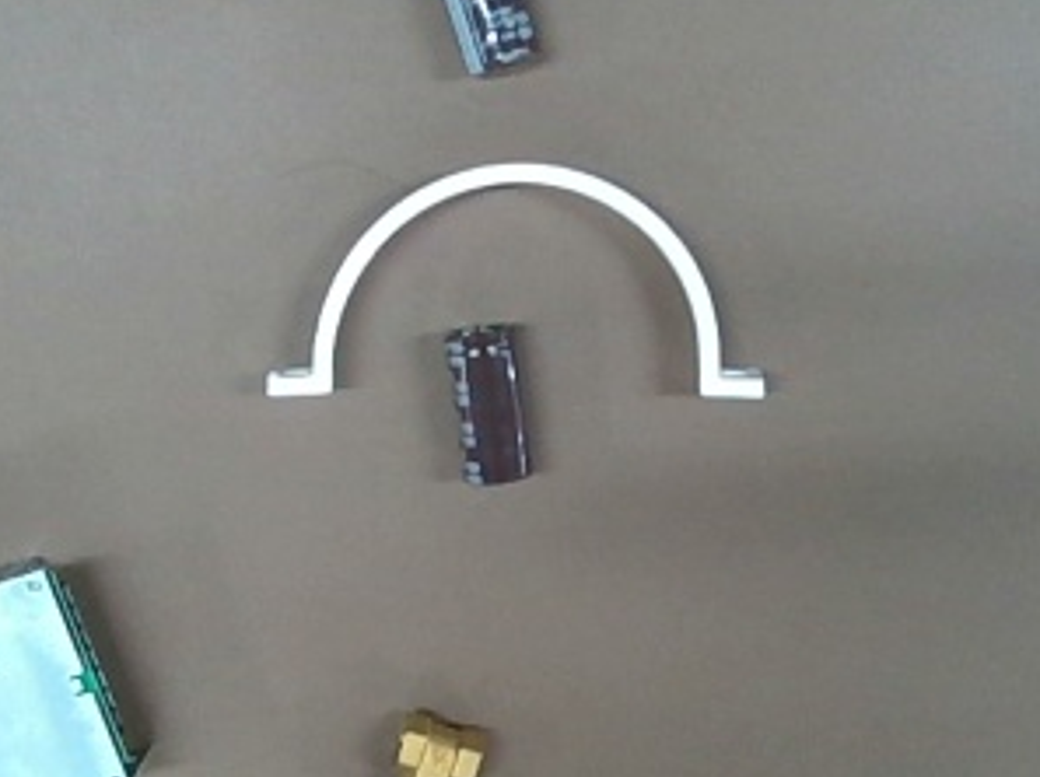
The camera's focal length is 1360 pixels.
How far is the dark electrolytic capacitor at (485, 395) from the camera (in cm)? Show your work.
Real size ≈ 6.4 cm
Opposite edges: (477, 325), (497, 485)
Size in the image = √((497 - 477)² + (485 - 325)²) = 161 px
Distance from the camera = focal length × real size / size in the image = 1360 × 6.4 / 161 = 54.1 cm
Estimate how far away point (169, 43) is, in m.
0.537
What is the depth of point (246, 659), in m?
0.582
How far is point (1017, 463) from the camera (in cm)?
57.2
